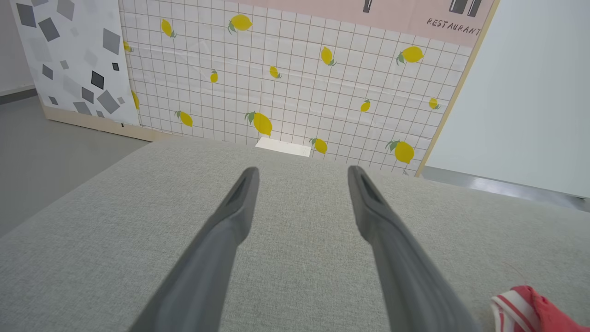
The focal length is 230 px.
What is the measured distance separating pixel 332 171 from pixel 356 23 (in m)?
0.580

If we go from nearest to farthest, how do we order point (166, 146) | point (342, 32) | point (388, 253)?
1. point (388, 253)
2. point (166, 146)
3. point (342, 32)

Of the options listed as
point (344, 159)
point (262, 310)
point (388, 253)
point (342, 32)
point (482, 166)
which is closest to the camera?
point (388, 253)

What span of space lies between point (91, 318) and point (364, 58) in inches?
34.01

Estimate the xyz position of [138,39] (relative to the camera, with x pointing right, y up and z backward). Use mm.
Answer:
(-595, 453, -836)

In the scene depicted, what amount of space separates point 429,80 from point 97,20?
126.2 cm

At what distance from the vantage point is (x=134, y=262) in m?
0.202

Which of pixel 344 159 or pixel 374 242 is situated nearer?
pixel 374 242

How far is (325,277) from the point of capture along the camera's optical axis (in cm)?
21.1

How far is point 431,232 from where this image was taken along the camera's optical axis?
0.281 metres

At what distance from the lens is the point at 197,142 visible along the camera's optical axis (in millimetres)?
433

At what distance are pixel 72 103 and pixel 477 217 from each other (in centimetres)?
155.5

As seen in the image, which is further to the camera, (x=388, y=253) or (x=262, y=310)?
(x=262, y=310)

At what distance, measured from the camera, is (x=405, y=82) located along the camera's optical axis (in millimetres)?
785

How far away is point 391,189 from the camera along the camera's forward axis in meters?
0.365

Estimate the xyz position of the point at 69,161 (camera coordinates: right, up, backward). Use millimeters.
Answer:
(-933, -19, -893)

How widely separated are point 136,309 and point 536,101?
1.403 meters

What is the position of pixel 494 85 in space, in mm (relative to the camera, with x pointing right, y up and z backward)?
(828, 294, -888)

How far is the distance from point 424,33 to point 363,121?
34.3 cm

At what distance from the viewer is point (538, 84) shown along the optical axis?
85.8 cm

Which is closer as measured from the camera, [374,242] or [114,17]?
[374,242]

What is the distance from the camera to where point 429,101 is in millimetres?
803

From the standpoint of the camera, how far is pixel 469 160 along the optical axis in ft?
3.464
